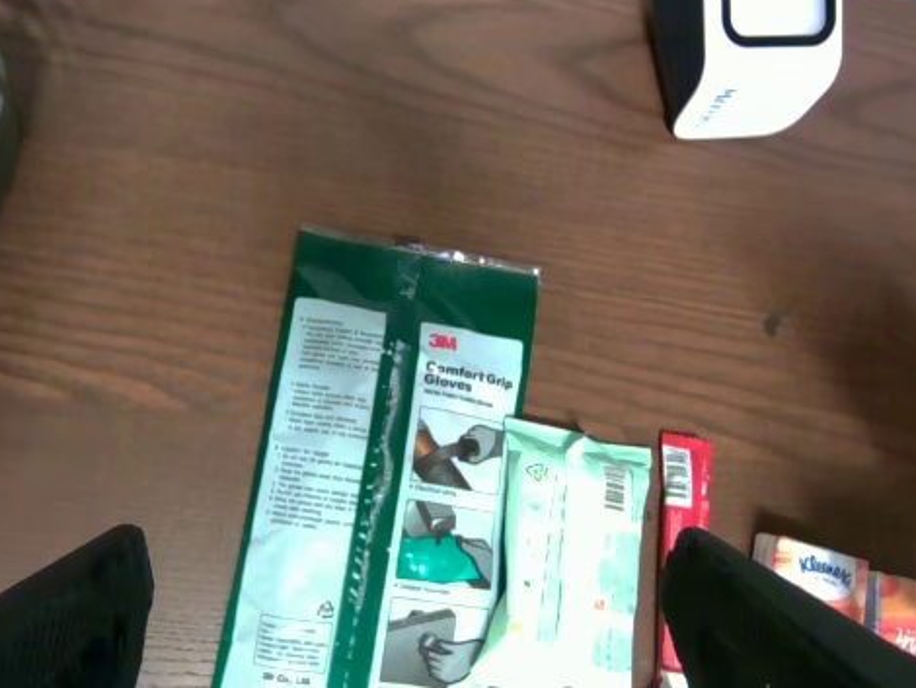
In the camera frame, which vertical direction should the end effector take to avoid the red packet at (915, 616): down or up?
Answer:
Up
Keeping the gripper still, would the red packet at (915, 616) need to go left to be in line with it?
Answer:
Yes
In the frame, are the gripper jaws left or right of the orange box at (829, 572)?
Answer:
Left
